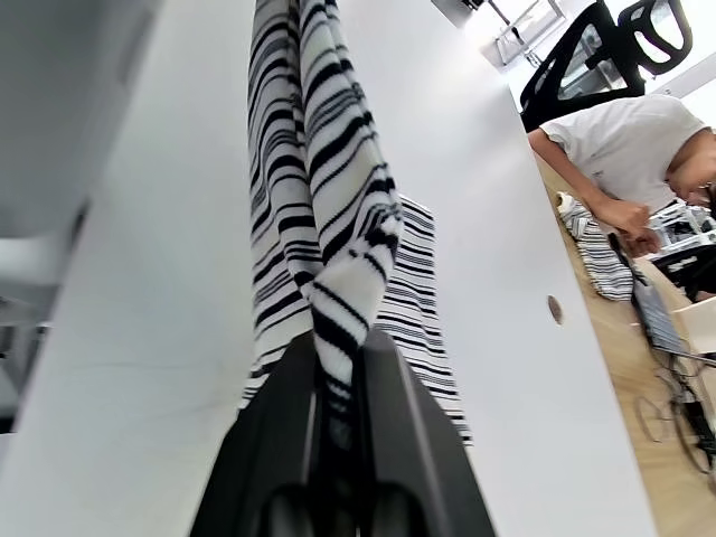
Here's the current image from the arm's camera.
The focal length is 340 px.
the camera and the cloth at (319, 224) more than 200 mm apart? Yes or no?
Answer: no
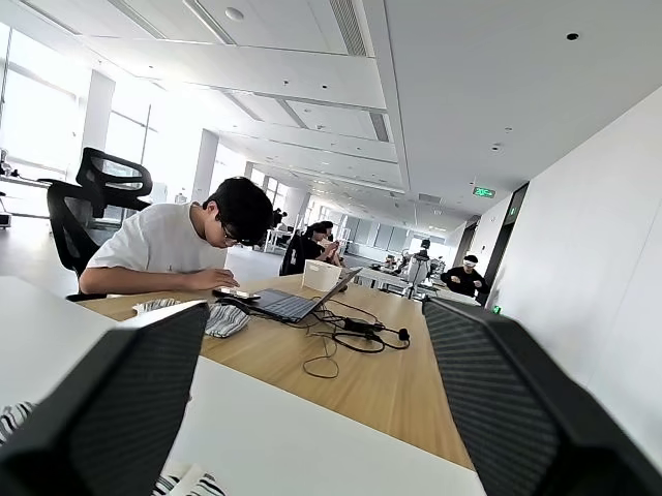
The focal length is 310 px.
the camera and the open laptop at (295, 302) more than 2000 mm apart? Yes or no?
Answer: no
